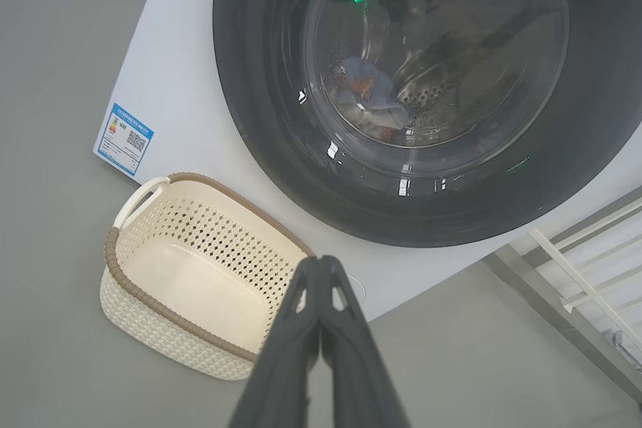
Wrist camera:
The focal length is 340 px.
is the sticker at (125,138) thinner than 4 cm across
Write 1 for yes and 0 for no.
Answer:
0
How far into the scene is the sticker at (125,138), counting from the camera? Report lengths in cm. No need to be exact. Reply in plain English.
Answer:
The sticker at (125,138) sits about 51 cm away.
